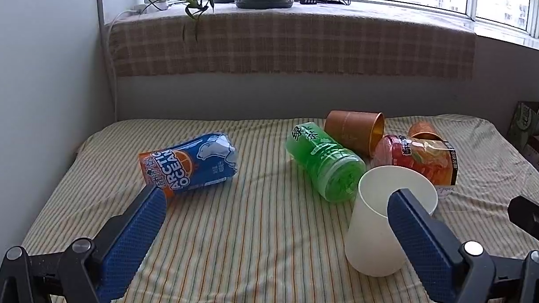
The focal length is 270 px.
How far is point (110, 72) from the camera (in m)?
0.568
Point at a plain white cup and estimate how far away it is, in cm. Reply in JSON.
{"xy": [373, 249], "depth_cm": 20.7}
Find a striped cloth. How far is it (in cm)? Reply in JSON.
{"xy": [375, 41], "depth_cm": 56.4}
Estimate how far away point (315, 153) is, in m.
0.333
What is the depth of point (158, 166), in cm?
29.5
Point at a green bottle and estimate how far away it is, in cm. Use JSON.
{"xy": [336, 171], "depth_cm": 29.9}
